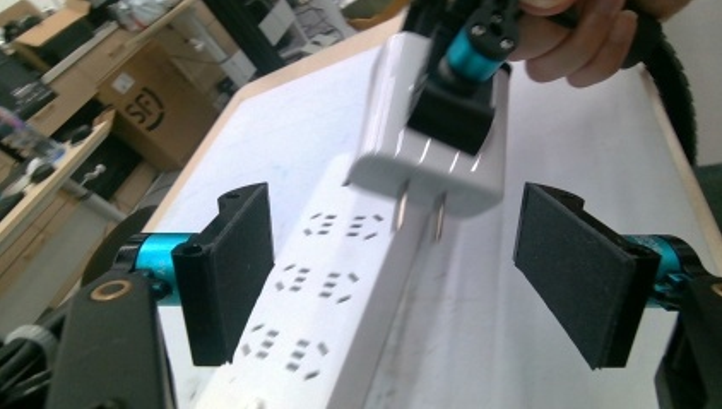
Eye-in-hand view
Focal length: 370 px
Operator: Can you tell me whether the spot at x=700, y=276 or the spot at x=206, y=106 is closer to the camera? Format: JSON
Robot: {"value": "spot at x=700, y=276"}
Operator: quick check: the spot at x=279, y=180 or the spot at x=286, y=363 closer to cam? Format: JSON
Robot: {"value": "spot at x=286, y=363"}
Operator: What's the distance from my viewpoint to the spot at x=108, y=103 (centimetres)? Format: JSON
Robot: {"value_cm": 209.3}
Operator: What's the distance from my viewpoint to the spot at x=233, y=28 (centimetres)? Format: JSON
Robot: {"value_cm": 129.2}
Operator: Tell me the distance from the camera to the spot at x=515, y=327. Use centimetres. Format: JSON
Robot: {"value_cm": 18.2}
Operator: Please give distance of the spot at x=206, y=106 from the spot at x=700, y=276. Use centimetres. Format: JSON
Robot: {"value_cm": 281.8}
